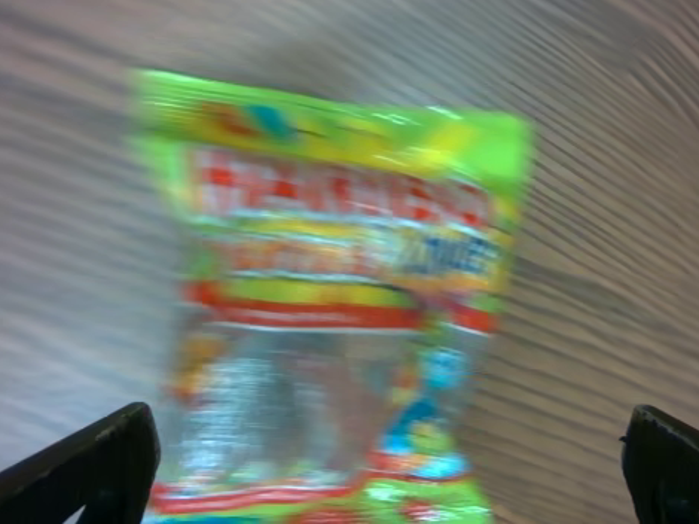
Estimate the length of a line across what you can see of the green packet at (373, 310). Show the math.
Actual span ~ 13.5 cm
Endpoints: (180, 298), (494, 319)
Span in pixels = sqrt((494 - 180)**2 + (319 - 298)**2) = 315 px
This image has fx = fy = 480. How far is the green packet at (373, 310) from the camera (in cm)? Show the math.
Distance = focal length * actual span / span in pixels = 480 * 13.5 / 315 = 20.6 cm
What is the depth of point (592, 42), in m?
0.20
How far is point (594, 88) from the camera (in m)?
0.20
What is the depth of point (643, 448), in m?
0.09
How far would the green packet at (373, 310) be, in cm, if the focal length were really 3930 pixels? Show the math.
Distance = focal length * actual span / span in pixels = 3930 * 13.5 / 315 = 168.4 cm
